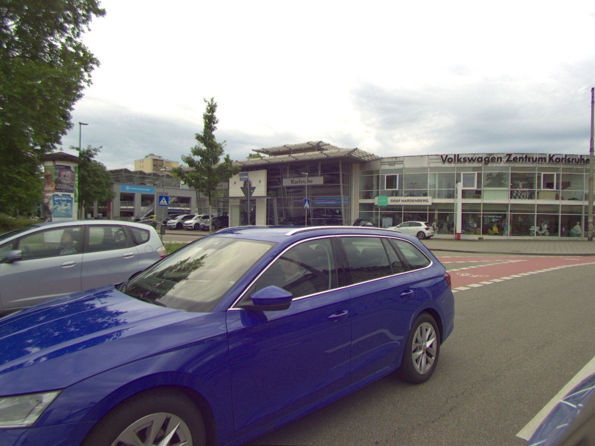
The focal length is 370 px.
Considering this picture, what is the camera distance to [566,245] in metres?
25.8

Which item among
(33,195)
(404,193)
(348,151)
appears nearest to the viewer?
(33,195)

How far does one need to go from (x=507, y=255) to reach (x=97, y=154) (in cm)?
2450

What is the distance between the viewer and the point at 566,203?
1332 inches

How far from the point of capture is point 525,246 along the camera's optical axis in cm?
2503

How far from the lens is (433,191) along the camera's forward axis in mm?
34576

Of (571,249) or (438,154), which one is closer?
(571,249)

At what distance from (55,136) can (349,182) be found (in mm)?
25629

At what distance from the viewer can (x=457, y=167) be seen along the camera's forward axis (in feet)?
109

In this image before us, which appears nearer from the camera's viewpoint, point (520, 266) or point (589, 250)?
point (520, 266)

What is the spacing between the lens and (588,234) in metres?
34.9

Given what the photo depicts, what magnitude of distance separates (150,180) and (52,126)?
2187 inches

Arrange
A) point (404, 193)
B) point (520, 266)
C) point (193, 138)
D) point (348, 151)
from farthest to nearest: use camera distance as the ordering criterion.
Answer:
point (404, 193) > point (348, 151) > point (193, 138) > point (520, 266)

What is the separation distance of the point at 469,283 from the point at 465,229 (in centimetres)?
2684

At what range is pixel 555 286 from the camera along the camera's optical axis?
9427 millimetres

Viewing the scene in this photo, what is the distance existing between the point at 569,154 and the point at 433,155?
11.1 meters

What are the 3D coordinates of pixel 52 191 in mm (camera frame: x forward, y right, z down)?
(15918, -10989, -1358)

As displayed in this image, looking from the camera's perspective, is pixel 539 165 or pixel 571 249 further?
pixel 539 165

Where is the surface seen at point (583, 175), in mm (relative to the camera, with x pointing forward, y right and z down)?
(34788, 25651, -4099)

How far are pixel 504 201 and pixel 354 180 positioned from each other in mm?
13028

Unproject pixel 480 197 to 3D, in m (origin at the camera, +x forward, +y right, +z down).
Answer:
(32.97, 15.79, -2.11)

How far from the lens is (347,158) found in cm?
3514

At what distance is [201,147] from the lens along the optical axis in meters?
15.6
